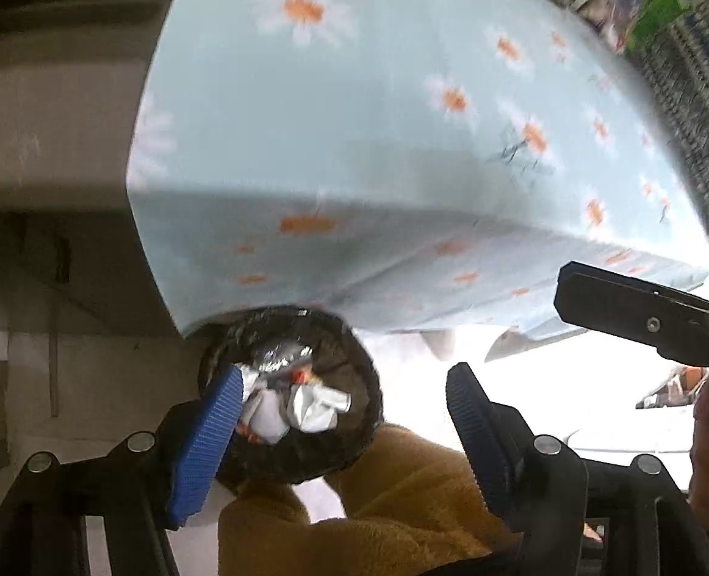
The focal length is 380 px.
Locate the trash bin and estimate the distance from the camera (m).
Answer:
[345, 453], 0.486 m

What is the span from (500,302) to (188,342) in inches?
29.20

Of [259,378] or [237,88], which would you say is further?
[259,378]

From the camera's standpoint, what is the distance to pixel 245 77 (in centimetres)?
14.4

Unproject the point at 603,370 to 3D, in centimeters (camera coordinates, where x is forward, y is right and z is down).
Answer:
(156.5, 125.1, 42.1)

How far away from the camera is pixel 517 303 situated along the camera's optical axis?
509 mm

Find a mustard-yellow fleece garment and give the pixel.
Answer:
[381, 525]

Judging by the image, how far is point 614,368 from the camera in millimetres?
1607

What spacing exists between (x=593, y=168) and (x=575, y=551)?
30.8cm

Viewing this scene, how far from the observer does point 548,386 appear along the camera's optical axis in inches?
54.64

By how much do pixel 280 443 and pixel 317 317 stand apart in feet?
0.658

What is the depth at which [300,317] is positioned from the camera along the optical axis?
1.707 feet

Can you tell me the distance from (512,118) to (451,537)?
321 mm

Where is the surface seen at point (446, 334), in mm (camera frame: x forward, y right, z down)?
(1180, 294, 148)

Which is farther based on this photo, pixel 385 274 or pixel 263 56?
pixel 385 274

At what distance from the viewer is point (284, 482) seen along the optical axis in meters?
0.429

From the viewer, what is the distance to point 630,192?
29.3 centimetres

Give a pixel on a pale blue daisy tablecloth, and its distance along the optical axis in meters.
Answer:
(407,111), 0.179 meters

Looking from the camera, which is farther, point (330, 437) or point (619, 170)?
point (330, 437)

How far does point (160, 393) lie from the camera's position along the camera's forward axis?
0.821m
